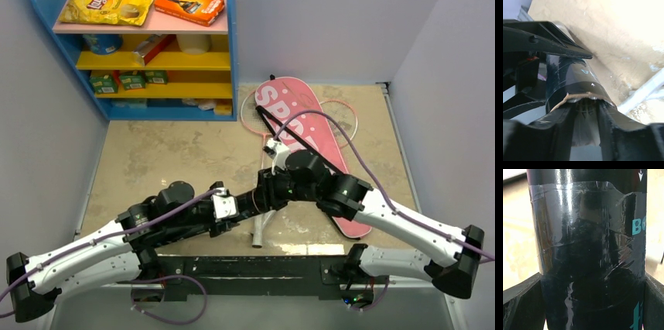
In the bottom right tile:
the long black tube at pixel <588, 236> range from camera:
0.08 m
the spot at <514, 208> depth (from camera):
0.42 m
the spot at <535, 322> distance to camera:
0.12 m
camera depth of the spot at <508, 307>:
0.09 m
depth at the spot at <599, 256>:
0.09 m
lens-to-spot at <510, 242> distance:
0.40 m
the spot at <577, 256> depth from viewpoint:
0.09 m
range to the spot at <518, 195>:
0.43 m
